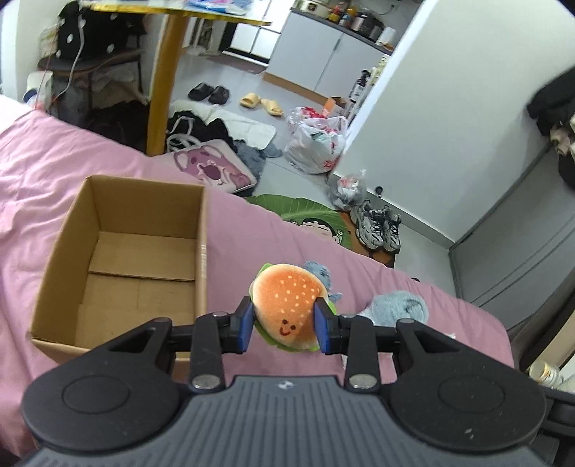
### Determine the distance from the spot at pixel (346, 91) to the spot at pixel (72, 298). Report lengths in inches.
My estimate is 93.6 in.

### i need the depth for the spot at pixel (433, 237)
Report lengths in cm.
It's 143.3 cm away.

